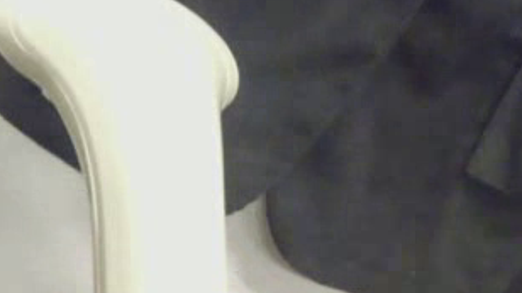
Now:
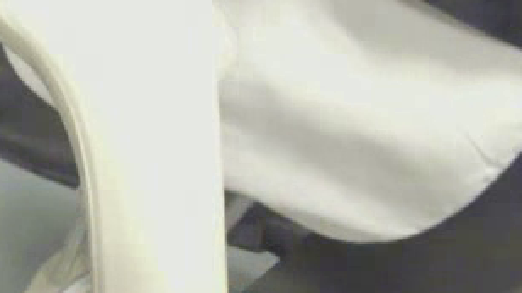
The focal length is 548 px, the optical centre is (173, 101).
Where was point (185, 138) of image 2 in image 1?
moved
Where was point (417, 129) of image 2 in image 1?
out of view
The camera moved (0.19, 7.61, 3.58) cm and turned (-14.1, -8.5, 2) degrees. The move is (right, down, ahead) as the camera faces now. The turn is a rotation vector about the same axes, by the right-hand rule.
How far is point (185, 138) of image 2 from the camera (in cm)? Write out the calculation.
In image 1: it moved, so can't triangulate
Depth ≈ 13.0 cm
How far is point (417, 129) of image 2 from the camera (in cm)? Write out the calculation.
In image 1: out of view, so can't triangulate
Depth ≈ 24.2 cm
